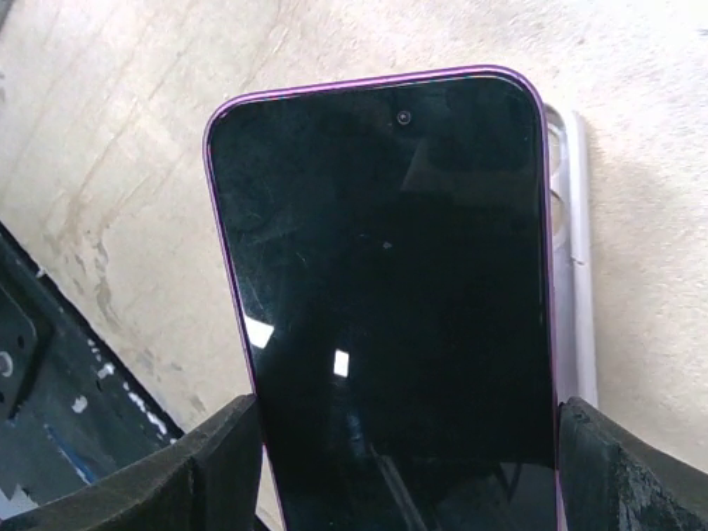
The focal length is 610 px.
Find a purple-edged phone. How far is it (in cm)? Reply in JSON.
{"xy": [379, 174], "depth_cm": 12.4}
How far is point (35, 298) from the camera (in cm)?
31.0
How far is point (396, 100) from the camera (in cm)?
11.9
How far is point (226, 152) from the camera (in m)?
0.125
